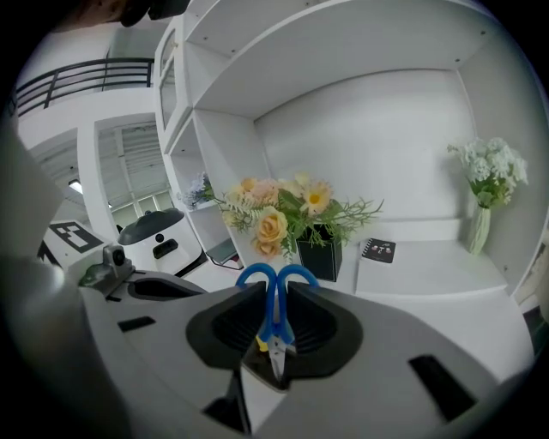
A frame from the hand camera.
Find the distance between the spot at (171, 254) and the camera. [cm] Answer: 69.2 centimeters
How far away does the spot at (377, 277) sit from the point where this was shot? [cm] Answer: 23.6 centimeters
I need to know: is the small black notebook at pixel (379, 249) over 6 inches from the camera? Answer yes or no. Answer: Yes
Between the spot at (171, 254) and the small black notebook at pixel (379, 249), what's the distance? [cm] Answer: 106.2 centimeters
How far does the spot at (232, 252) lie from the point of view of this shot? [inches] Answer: 16.5 inches
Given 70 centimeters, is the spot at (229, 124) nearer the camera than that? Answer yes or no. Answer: Yes
